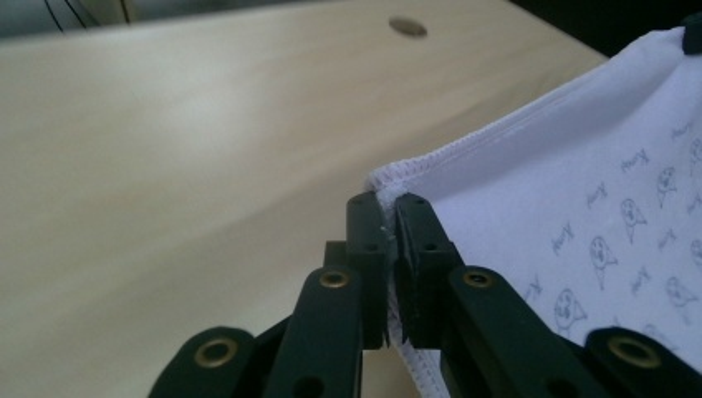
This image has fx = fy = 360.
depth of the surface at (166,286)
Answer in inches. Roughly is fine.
About 7 inches.

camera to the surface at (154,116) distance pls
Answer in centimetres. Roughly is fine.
Estimated at 26 centimetres.

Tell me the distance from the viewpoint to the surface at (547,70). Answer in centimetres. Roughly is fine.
Looks like 44 centimetres.

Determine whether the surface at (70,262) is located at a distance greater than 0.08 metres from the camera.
yes

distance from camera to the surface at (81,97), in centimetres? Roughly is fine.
I'd say 26 centimetres.

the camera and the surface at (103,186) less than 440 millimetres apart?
yes

